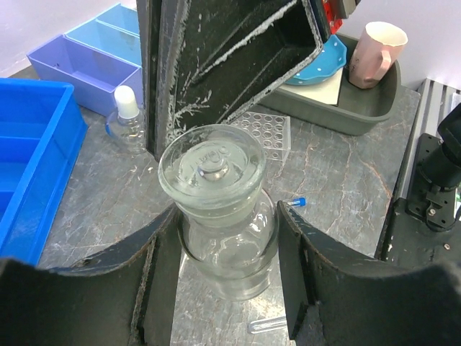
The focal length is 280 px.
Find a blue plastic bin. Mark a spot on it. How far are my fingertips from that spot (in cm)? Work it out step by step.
Where the fingertips would meet: pixel (231, 209), depth ≈ 14.9 cm
Blue plastic bin: pixel (47, 108), depth ≈ 43.8 cm
Forward = object depth − fingertip depth = 43.8 − 14.9 = 28.9 cm
Right of the fingertips ≈ -29.2 cm
Down from the fingertips ≈ -12.1 cm
Straight-line distance = √(forward² + right² + down²) = √(28.9² + (-29.2)² + (-12.1)²) = 42.8 cm
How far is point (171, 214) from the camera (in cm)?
12.4
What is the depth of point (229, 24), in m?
0.097
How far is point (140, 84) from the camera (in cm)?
48.2
